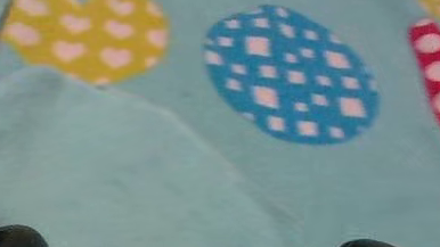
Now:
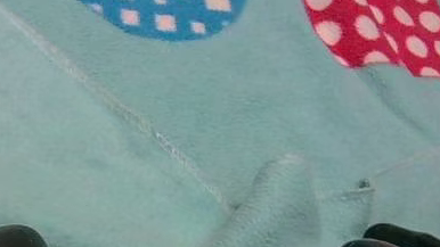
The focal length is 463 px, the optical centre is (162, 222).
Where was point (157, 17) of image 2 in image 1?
[300, 123]
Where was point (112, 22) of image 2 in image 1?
[261, 128]
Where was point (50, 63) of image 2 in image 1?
[214, 165]
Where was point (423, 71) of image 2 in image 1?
out of view
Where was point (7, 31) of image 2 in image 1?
[178, 137]
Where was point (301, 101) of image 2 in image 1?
[438, 203]
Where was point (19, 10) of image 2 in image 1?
[186, 119]
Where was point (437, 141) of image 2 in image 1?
out of view
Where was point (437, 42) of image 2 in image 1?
out of view
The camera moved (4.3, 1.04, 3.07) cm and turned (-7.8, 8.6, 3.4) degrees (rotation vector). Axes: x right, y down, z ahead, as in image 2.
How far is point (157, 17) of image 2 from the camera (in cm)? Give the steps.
Match in image 1: (300, 123)
Lens distortion: small
Corrected for the turn = (300, 123) rotated by (7.8, -8.6, -3.4) degrees = (223, 53)
Parallax in x = 223 - 157 = 66 px
Pixels from centre = 223 - 162 = 61 px
Depth = (focal length · move right - pixels from centre · move ahead) / parallax = (463 · 4.3 - 61 · 3.07) / 66 = (1990.9 - 187.27) / 66 = 1803.63 / 66 = 27.3 cm
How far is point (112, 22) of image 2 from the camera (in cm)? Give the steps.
Match in image 1: (261, 128)
Lens distortion: small
Corrected for the turn = (261, 128) rotated by (7.8, -8.6, -3.4) degrees = (185, 59)
Parallax in x = 185 - 112 = 73 px
Pixels from centre = 185 - 162 = 23 px
Depth = (focal length · move right - pixels from centre · move ahead) / parallax = (463 · 4.3 - 23 · 3.07) / 73 = (1990.9 - 70.61) / 73 = 1920.29 / 73 = 26.3 cm
